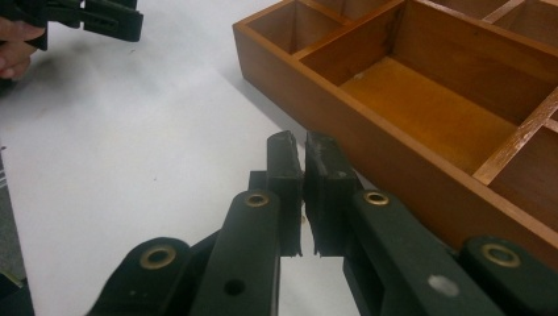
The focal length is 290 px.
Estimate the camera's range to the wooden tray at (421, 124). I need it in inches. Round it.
approx. 8 inches

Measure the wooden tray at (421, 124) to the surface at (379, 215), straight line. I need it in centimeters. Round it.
approx. 17 centimeters

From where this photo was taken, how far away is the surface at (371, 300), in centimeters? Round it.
approx. 7 centimeters

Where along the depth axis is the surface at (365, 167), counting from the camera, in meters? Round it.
approx. 0.19 meters

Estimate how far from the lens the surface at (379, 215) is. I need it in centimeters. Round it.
approx. 7 centimeters

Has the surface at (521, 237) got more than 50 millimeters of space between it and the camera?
yep

